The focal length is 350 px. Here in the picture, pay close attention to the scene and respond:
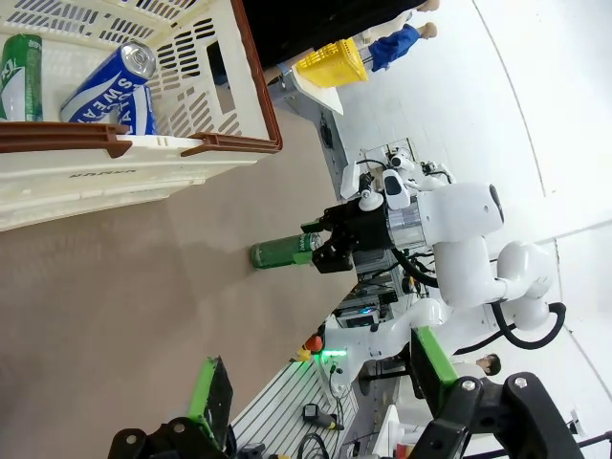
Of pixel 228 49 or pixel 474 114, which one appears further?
pixel 474 114

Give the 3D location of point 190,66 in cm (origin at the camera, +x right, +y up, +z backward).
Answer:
(-15.1, 23.6, -42.5)

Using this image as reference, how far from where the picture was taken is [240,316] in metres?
0.59

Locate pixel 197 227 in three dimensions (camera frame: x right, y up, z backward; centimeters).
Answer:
(-16.4, 1.6, -54.0)

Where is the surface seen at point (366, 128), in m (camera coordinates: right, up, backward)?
(0.849, 1.374, -4.203)

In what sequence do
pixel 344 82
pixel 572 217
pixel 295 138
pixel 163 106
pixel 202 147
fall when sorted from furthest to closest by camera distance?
1. pixel 572 217
2. pixel 344 82
3. pixel 295 138
4. pixel 163 106
5. pixel 202 147

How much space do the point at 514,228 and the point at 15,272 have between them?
4.58 metres

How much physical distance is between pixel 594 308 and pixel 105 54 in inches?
213.38

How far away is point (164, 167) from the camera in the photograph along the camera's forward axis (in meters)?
0.30

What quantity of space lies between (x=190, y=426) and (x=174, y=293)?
39.2 cm

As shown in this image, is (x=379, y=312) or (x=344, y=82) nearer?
(x=344, y=82)

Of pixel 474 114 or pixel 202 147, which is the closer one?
pixel 202 147

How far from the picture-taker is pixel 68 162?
0.592ft

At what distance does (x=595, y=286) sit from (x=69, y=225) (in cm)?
525.0

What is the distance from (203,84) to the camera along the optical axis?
420mm

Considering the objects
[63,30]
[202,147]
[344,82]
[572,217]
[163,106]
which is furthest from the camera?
[572,217]

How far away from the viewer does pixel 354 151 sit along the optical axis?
4.36 metres

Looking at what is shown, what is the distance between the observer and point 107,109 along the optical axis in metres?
0.34

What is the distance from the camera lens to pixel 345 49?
108.1 cm

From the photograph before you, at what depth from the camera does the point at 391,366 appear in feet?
12.23

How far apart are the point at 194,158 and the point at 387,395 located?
13.784ft

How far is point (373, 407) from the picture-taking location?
341.5 centimetres

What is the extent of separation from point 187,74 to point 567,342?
4778 millimetres
